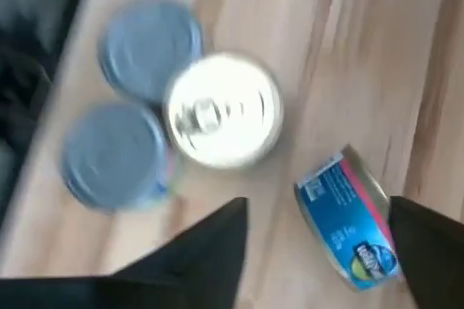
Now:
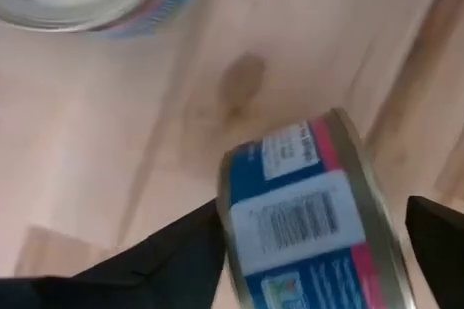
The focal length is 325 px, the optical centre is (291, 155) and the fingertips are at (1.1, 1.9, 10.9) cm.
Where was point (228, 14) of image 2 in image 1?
[304, 145]
